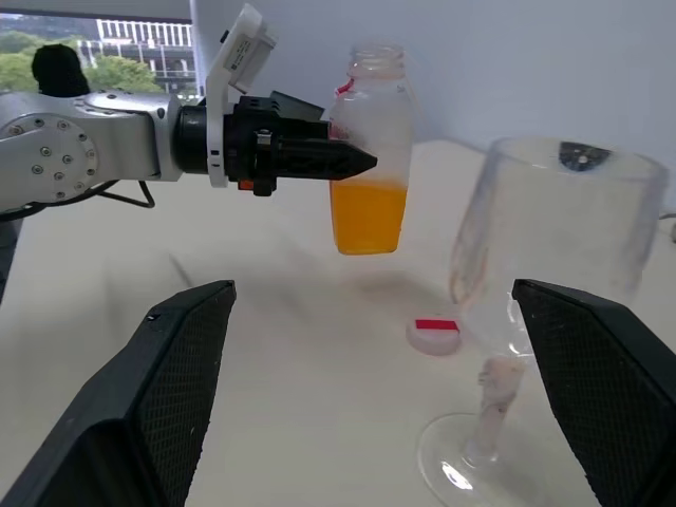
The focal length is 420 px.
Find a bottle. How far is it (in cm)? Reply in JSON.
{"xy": [372, 111], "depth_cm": 27.4}
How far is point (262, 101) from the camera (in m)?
0.292
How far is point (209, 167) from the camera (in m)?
0.281
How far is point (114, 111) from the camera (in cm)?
26.6
